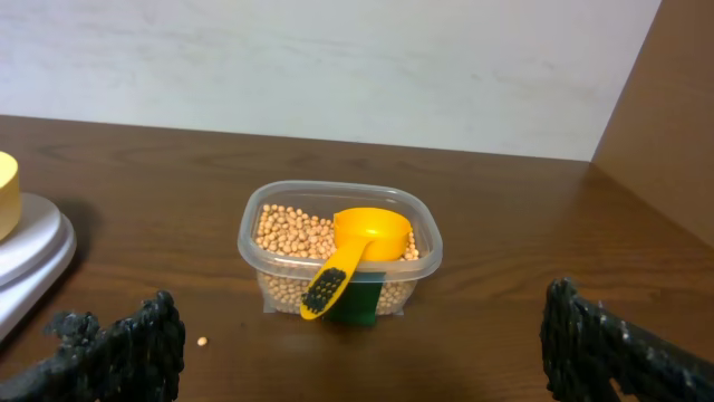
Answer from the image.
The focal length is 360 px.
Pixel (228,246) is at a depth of 0.362 m.
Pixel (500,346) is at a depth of 0.297 m.
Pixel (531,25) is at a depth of 0.553 m.
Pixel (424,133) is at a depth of 0.628 m.
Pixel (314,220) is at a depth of 0.345 m.
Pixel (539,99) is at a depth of 0.616 m.
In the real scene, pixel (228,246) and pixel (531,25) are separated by 0.543 m, point to point.
